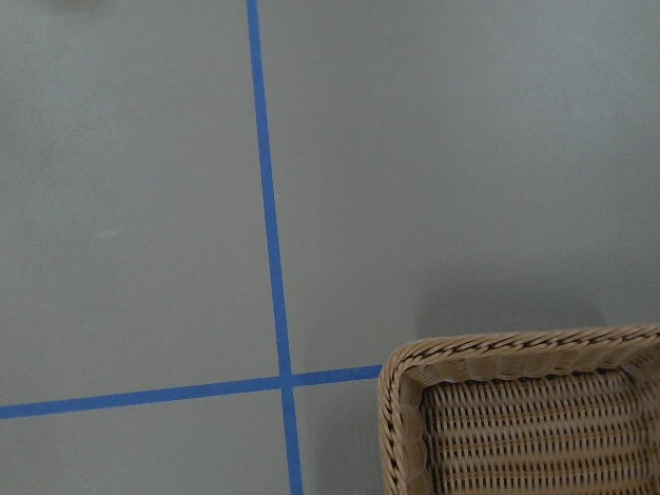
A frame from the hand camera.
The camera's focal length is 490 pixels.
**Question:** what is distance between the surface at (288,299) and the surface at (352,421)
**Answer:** 4.5 inches

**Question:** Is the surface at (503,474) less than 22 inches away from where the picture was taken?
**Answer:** Yes

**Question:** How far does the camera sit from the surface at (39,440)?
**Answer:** 15.9 inches

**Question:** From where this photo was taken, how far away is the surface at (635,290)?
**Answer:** 16.2 inches

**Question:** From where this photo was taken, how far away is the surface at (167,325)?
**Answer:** 16.5 inches

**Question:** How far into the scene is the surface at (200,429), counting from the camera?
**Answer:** 15.8 inches

